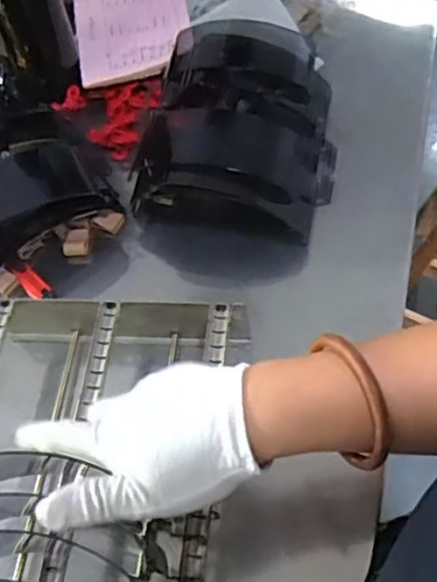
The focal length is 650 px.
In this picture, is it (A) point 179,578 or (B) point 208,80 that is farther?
(B) point 208,80

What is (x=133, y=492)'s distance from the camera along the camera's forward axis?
33.7 centimetres

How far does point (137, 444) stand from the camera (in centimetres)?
35.7

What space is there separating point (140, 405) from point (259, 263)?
27.3cm

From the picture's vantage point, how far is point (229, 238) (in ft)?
2.030

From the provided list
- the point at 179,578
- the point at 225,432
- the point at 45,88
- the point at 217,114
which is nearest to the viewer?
the point at 225,432

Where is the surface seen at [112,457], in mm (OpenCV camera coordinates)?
(-59, 93, 363)

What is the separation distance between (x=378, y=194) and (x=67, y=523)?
0.439 m

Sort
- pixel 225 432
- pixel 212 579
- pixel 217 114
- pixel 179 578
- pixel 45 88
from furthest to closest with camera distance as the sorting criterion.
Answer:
pixel 45 88 → pixel 217 114 → pixel 212 579 → pixel 179 578 → pixel 225 432

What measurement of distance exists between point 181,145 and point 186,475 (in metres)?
0.390

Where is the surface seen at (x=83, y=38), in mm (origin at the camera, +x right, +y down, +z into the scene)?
(-150, -281, 725)

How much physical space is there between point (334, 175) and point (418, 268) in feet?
1.555

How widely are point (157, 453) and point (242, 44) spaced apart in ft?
1.398

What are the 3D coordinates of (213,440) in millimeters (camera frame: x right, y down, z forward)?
(-3, 78, 335)

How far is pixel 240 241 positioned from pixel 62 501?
1.100ft

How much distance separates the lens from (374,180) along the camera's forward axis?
64.4 cm

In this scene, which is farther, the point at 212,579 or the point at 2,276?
the point at 2,276

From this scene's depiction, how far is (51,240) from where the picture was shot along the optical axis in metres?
0.627

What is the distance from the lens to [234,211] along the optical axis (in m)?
0.578

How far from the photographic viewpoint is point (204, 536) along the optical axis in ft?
1.347

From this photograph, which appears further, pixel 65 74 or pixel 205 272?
pixel 65 74

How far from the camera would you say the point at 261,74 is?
0.611 metres

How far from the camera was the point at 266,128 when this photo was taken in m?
0.592
